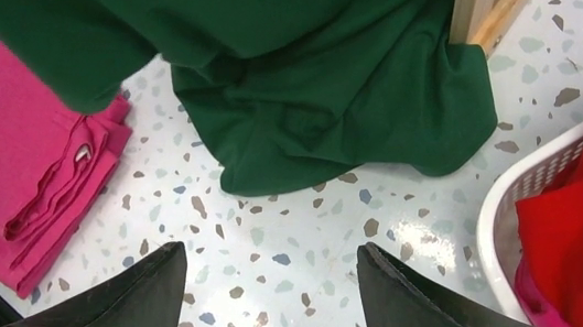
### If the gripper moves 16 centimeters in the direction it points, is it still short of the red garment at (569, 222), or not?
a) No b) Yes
a)

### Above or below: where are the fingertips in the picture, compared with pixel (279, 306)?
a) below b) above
b)

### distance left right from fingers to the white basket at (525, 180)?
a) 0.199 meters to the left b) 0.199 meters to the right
b)

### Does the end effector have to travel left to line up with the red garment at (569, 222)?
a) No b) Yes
a)

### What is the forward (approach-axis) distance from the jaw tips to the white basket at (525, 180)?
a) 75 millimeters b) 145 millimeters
b)

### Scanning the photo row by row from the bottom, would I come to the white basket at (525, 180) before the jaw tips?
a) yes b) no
b)

